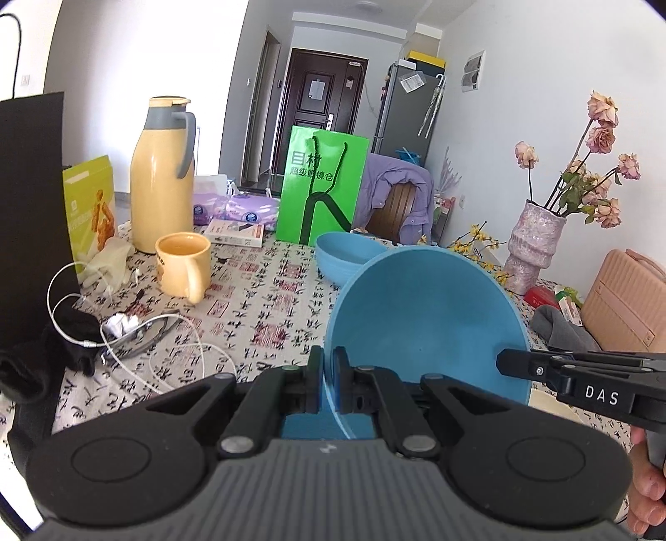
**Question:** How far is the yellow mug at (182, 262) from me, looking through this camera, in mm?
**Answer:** 414 mm

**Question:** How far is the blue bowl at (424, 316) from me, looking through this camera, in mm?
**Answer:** 211 mm

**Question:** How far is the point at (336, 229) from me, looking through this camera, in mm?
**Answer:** 692 mm

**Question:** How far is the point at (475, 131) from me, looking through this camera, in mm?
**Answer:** 1813 mm

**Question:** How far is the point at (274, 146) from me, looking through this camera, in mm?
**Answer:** 4422 mm

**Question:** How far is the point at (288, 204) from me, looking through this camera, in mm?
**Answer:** 672 mm

